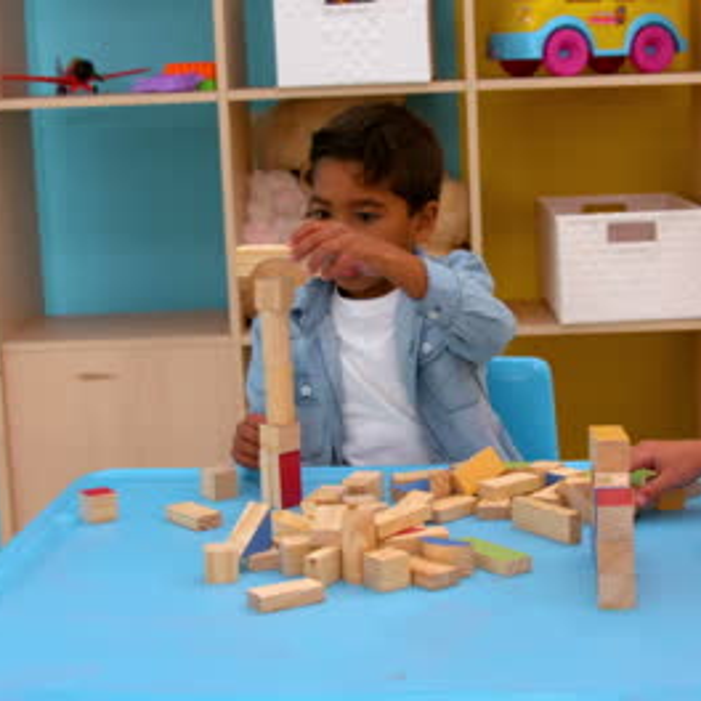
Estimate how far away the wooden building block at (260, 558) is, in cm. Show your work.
Opposite edges: (245, 562), (279, 557)
Real size ≈ 2.8 cm
Size in the image = √((279 − 245)² + (562 − 557)²) = 34 px
Focal length ≈ 1490 px
Distance = focal length × real size ÷ size in the image = 1490 × 2.8 ÷ 34 = 122.7 cm
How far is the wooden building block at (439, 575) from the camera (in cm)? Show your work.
Opposite edges: (410, 563), (462, 576)
Real size ≈ 4.0 cm
Size in the image = √((462 − 410)² + (576 − 563)²) = 54 px
Distance = focal length × real size ÷ size in the image = 1490 × 4.0 ÷ 54 = 110.4 cm
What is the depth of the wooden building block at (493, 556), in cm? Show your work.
Opposite edges: (462, 540), (531, 561)
Real size ≈ 5.6 cm
Size in the image = √((531 − 462)² + (561 − 540)²) = 72 px
Distance = focal length × real size ÷ size in the image = 1490 × 5.6 ÷ 72 = 115.9 cm
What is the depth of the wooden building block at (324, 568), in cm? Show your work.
Opposite edges: (327, 545), (327, 587)
Real size ≈ 3.1 cm
Size in the image = 587 − 545 = 42 px
Distance = focal length × real size ÷ size in the image = 1490 × 3.1 ÷ 42 = 110.0 cm
